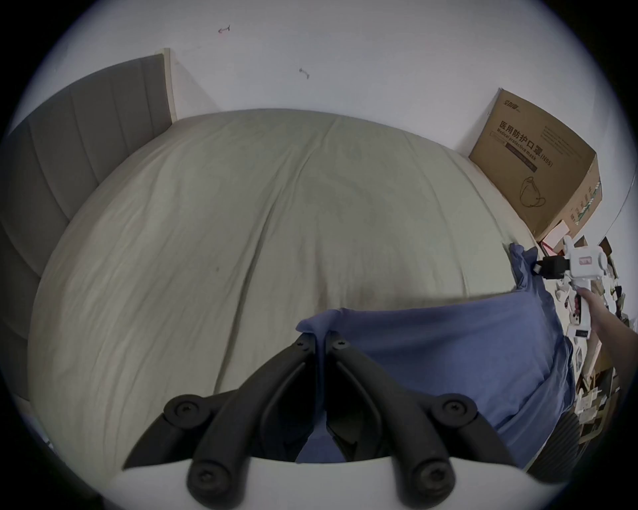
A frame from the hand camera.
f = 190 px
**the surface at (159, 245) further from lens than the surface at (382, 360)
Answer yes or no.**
yes

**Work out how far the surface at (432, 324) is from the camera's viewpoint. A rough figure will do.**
17 cm

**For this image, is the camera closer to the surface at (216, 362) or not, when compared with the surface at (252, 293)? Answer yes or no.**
yes

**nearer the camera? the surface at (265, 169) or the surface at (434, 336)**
the surface at (434, 336)

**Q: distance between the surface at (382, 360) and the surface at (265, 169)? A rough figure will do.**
32 cm

